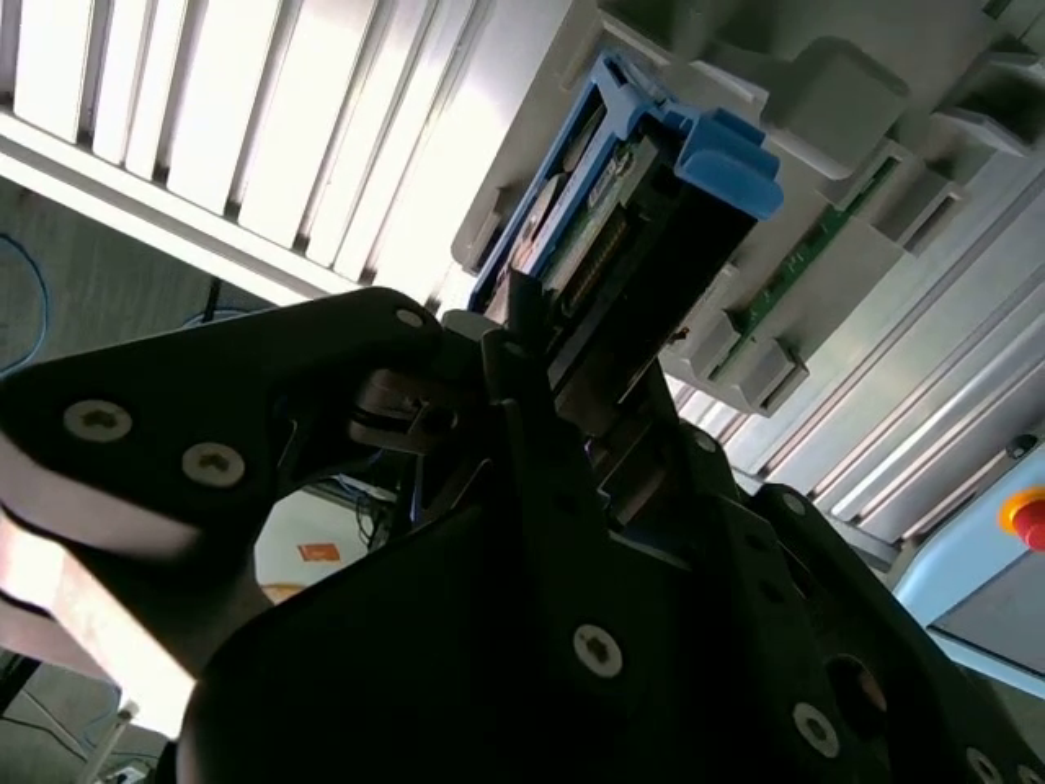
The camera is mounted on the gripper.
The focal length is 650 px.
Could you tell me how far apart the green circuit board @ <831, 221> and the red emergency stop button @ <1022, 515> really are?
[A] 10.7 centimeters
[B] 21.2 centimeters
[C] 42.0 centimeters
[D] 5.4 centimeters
[B] 21.2 centimeters
